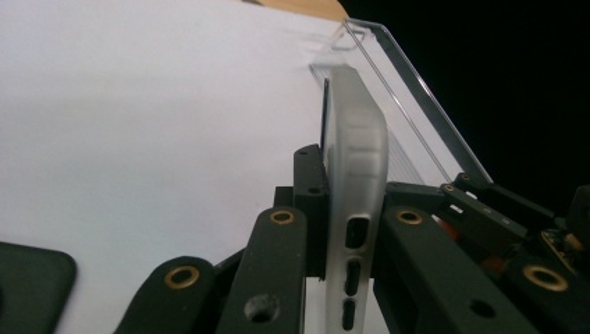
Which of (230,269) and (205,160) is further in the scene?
(205,160)

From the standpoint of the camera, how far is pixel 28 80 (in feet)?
0.641

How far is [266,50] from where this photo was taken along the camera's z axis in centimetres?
35.5

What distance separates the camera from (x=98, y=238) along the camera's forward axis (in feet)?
0.575

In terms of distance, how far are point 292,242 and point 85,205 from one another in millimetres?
169

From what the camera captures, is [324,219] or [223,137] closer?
[324,219]

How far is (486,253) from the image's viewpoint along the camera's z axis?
163 millimetres

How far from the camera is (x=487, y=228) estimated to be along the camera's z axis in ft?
0.527

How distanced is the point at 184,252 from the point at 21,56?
0.556 feet

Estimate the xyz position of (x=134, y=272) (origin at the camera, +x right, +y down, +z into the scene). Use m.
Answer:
(-0.095, 0.062, 0.178)

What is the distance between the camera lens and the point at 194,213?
0.215 m

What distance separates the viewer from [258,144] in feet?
0.918

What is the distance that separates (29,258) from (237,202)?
4.94 inches

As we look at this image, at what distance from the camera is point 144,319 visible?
0.049 metres

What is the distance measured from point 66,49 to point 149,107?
0.069 metres

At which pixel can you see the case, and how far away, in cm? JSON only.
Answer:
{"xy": [355, 181], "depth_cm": 7.3}

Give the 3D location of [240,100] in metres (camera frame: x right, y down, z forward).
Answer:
(-0.053, -0.064, 0.293)

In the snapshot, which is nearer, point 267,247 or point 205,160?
point 267,247
